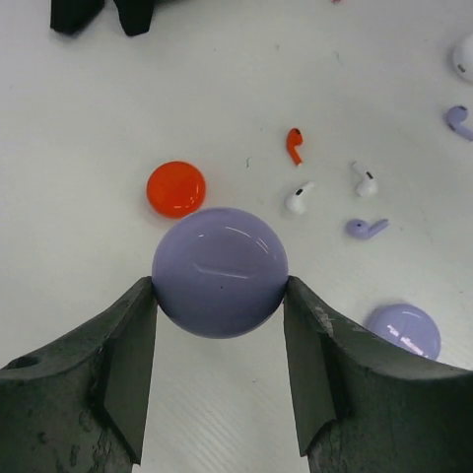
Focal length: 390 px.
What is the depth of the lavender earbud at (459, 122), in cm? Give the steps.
Physical size ~ 2.8 cm
Edges: (453, 106), (465, 138)
Size in pixels = sqrt((465 - 453)**2 + (138 - 106)**2) = 34 px
Distance from the camera = focal length * physical size / size in pixels = 390 * 2.8 / 34 = 32.1 cm
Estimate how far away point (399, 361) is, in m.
0.073
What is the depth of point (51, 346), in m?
0.086
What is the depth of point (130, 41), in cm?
38.0
